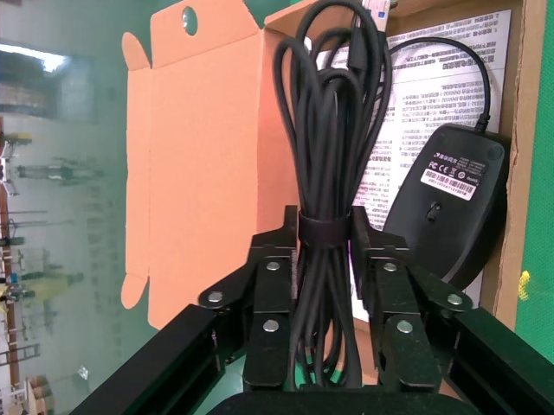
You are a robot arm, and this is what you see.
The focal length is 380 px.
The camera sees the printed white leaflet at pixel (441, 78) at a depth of 8.7 in.
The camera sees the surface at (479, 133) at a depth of 7.5 in.
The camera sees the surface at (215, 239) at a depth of 13.8 in.
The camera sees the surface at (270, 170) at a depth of 11.9 in.
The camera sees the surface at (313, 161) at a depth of 5.6 in.
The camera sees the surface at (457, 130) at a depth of 7.9 in.
